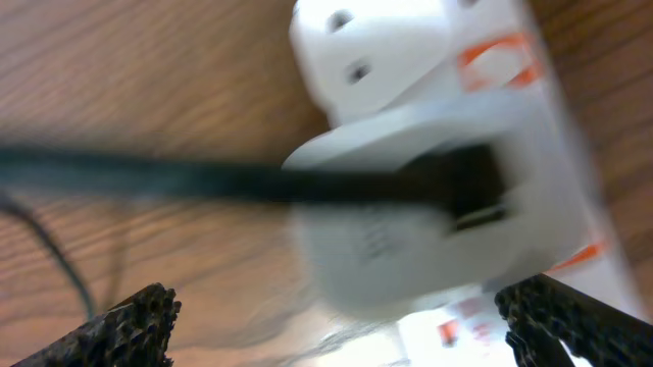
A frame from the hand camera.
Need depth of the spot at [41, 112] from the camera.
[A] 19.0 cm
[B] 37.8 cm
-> A
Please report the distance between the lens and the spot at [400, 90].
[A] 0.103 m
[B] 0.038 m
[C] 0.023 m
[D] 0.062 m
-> A
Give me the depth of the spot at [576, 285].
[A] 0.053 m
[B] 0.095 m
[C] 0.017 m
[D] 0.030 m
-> B
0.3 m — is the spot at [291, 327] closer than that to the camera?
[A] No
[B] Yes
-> B
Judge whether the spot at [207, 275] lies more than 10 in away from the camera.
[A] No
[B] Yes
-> A
